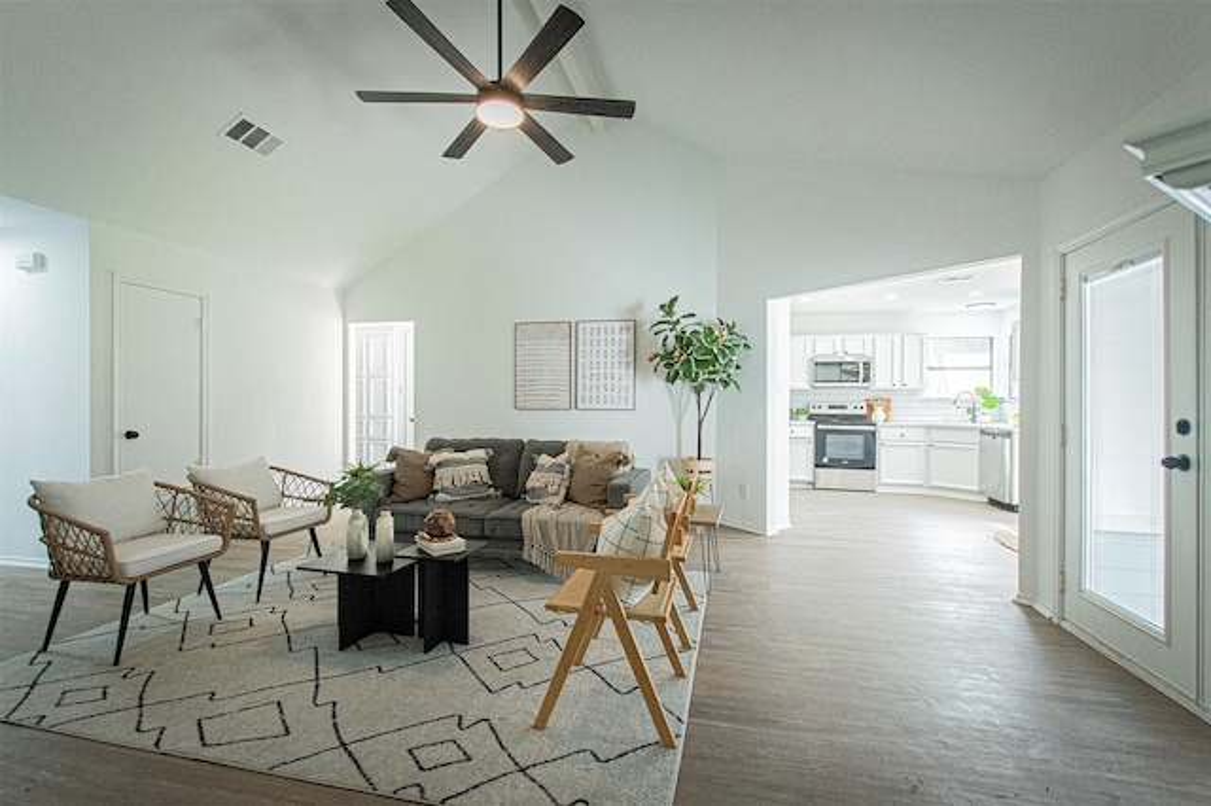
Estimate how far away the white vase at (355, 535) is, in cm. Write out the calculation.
Endpoints: (357, 509), (357, 561)
Physical size ≈ 26.6 cm
Apparent size = 561 − 509 = 52 px
Focal length ≈ 560 px
Depth = focal length × physical size ÷ apparent size = 560 × 26.6 ÷ 52 = 286.5 cm
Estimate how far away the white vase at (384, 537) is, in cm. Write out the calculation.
Endpoints: (383, 510), (385, 564)
Physical size ≈ 27.3 cm
Apparent size = √((385 − 383)² + (564 − 510)²) = 54 px
Depth = focal length × physical size ÷ apparent size = 560 × 27.3 ÷ 54 = 283.1 cm
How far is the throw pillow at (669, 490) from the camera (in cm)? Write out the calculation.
Endpoints: (660, 462), (682, 504)
Physical size ≈ 25.0 cm
Apparent size = √((682 − 660)² + (504 − 462)²) = 47 px
Depth = focal length × physical size ÷ apparent size = 560 × 25.0 ÷ 47 = 297.9 cm
